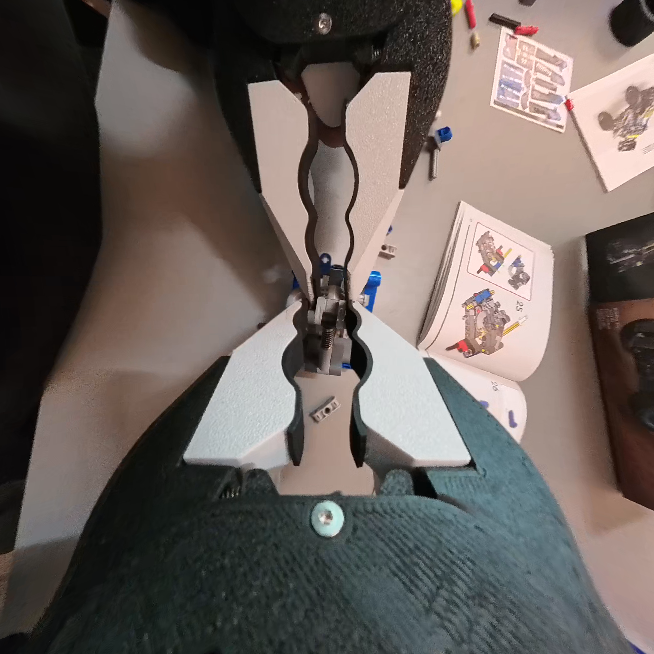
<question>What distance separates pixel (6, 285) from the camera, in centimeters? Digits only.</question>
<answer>14.2</answer>
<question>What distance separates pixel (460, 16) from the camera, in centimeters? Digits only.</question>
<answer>24.8</answer>
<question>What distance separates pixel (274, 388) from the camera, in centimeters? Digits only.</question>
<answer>8.1</answer>
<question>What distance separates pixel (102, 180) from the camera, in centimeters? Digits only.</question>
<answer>18.8</answer>
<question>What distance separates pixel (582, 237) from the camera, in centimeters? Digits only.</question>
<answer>27.0</answer>
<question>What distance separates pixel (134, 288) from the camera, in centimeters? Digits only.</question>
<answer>19.0</answer>
